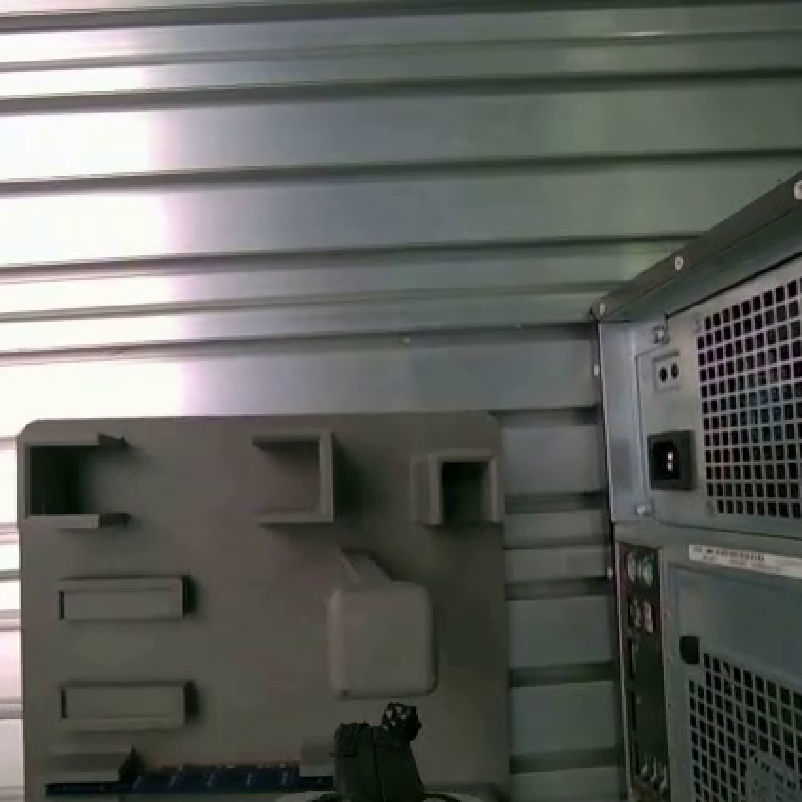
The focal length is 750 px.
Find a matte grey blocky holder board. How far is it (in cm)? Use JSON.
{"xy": [248, 581], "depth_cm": 33.5}
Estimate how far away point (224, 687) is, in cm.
33.4
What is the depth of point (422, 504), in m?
0.318
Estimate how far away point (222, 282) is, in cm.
34.6
